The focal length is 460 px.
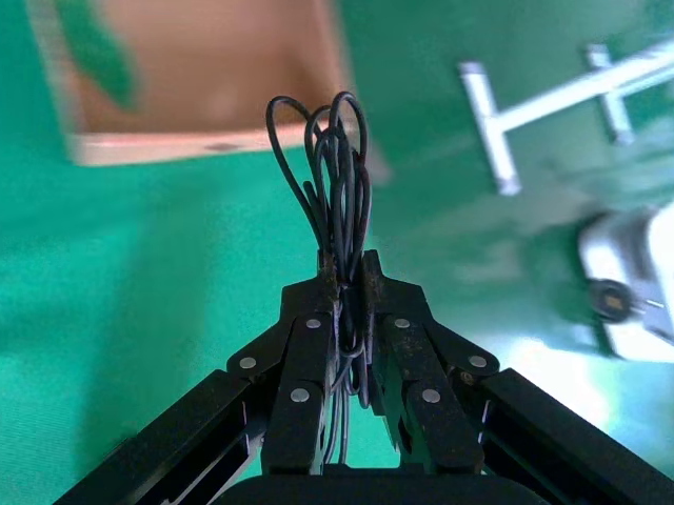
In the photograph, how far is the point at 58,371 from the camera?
0.839 ft

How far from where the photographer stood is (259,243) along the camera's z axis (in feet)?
1.089

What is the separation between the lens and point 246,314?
0.321 m

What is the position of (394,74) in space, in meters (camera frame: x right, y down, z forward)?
(0.059, -0.185, 0.480)

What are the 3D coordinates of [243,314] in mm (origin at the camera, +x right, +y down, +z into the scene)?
(-66, 43, 320)

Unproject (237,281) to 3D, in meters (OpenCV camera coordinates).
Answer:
(-0.070, 0.020, 0.320)

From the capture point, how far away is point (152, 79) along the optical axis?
304 mm

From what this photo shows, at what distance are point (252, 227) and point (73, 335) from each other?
134 millimetres

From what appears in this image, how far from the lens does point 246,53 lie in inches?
13.63

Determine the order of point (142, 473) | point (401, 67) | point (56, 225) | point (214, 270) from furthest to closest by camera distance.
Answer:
point (401, 67), point (214, 270), point (56, 225), point (142, 473)

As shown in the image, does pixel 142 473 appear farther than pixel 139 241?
No

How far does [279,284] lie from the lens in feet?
1.108

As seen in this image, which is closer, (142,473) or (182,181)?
(142,473)

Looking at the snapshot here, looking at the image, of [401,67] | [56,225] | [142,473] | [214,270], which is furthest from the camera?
[401,67]

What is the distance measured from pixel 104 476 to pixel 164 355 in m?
0.230

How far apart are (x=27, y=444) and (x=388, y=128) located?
0.391 metres

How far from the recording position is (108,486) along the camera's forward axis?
0.071 metres

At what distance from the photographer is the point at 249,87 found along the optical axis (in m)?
0.344

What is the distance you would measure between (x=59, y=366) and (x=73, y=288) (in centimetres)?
4.5

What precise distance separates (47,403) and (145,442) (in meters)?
0.222

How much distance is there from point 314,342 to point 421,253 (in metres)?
0.383

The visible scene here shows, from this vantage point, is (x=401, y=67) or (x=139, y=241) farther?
(x=401, y=67)

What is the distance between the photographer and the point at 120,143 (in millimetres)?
261
